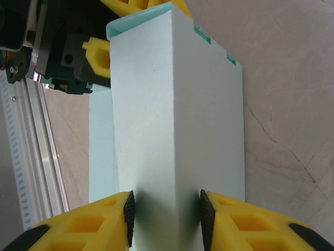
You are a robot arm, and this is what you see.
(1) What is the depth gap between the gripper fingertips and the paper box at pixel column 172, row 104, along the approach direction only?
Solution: 0.006 metres
